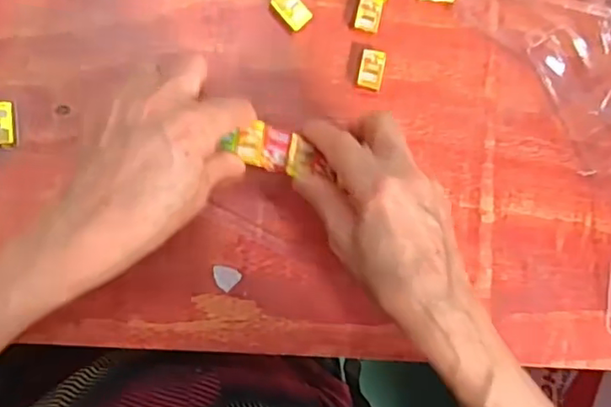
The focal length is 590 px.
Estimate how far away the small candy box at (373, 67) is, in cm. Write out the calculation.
Edge pixels: (375, 49), (367, 90)
Actual size ≈ 2.9 cm
Size in pixels = √((375 − 367)² + (90 − 49)²) = 42 px
Depth = focal length × actual size / size in pixels = 590 × 2.9 / 42 = 40.7 cm
